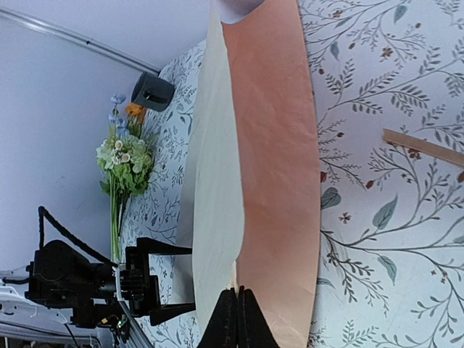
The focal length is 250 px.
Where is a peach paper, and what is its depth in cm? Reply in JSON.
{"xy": [266, 50], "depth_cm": 32.2}
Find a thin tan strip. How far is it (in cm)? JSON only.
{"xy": [437, 151], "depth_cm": 15.5}
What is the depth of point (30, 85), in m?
0.553
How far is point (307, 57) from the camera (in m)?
0.288
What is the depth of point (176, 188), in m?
0.457
